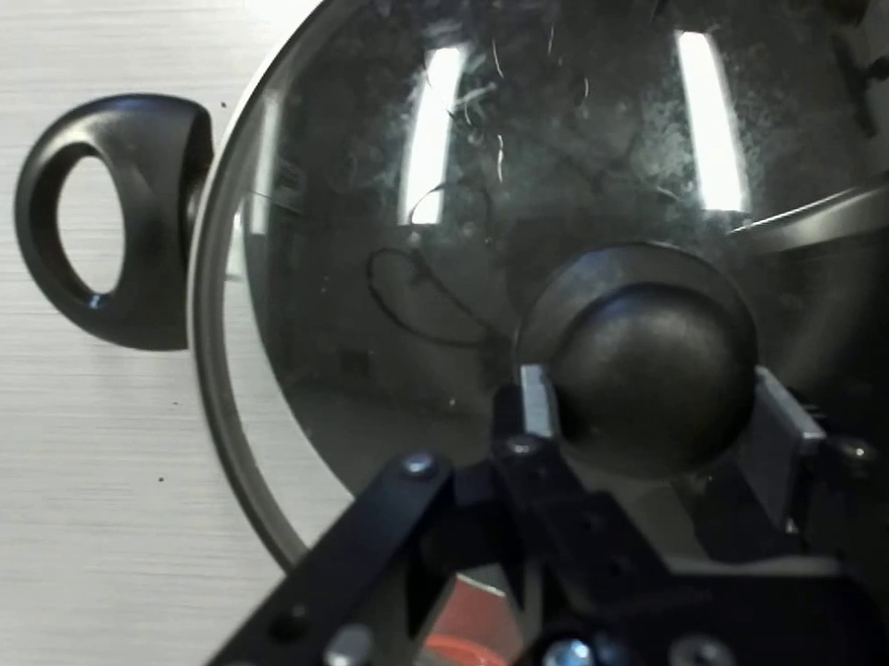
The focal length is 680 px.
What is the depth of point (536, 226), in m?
0.203
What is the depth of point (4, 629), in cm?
38.7
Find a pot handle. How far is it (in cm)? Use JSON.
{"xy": [143, 132], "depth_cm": 20.7}
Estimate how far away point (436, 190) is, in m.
0.203
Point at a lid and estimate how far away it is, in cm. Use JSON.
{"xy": [649, 195], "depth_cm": 20.0}
